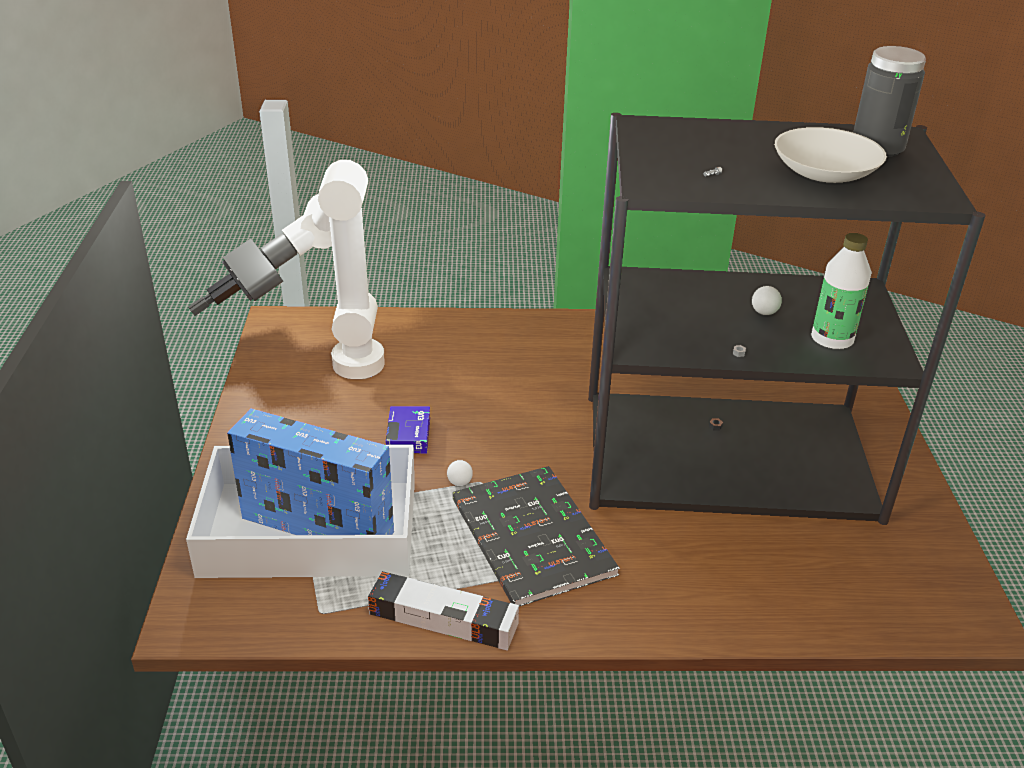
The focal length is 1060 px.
* **depth order the ball seen at (766, 300) vs point (585, 346) - farther:** Point (585, 346).
* **Euclidean distance the bottle seen at (843, 294) to point (807, 490):** 0.34 m.
* **depth order the bottle seen at (843, 294) vs point (627, 700) - farther:** Point (627, 700).
* **spatial distance point (584, 319) to the book seen at (534, 536):** 0.63 m.
* **depth reading for the box seen at (444, 610):** 1.40 m.
* **farther from camera (the book seen at (534, 536) vs point (772, 103)):** Point (772, 103).
* **point (584, 319) depth from viewpoint:** 2.06 m.
